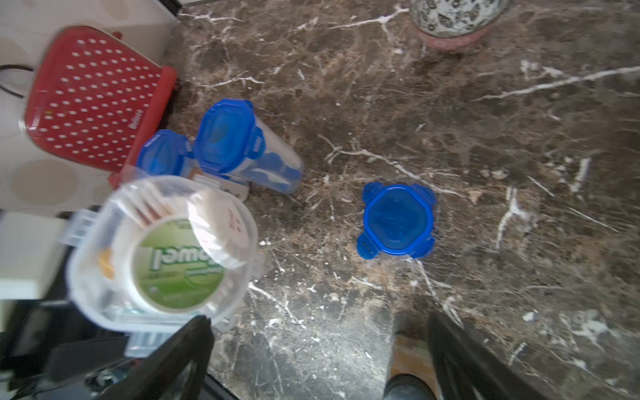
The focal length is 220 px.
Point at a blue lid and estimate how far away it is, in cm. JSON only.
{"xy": [398, 213], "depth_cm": 29.4}
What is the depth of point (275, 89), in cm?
43.5
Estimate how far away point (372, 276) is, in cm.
30.4
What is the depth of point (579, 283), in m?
0.227
